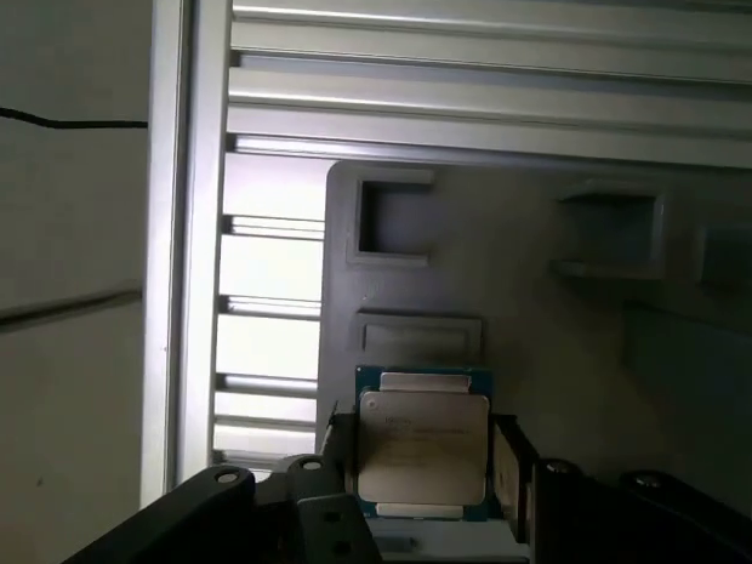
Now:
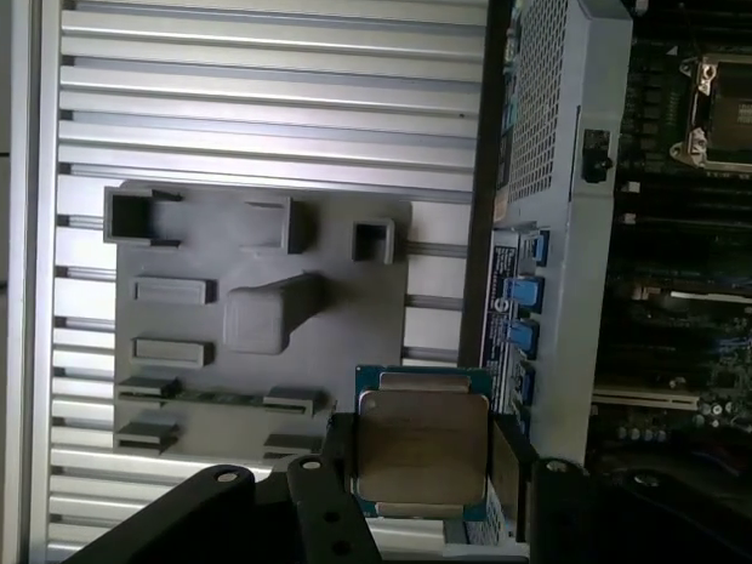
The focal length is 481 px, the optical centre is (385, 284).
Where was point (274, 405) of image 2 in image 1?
hidden
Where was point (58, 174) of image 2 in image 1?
[225, 151]
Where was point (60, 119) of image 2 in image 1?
[227, 67]
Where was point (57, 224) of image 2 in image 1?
[221, 231]
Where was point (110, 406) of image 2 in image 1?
hidden
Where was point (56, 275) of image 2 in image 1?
[217, 310]
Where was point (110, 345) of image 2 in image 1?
[301, 414]
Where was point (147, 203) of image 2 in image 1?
[376, 196]
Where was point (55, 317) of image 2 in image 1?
[215, 373]
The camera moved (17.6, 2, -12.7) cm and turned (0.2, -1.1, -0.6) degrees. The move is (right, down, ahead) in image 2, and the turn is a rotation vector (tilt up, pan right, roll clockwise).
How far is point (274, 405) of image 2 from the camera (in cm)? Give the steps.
Same point in image 1: hidden, so can't triangulate
Depth ≈ 34.6 cm
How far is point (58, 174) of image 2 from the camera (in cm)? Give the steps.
Same point in image 1: (225, 151)
Lens distortion: small
Corrected for the turn = (225, 151) rotated by (-0.2, 1.1, 0.6) degrees = (237, 152)
Shift in x = 237 − 58 = 179 px
Pixels from centre = 237 − 385 = -148 px
Depth = (focal length × move right − pixels from centre × move ahead) / shift = (481 × 17.6 − (-148) × (-12.7)) / 179 = (8465.6 − 1879.6) / 179 = 6586 / 179 = 36.8 cm
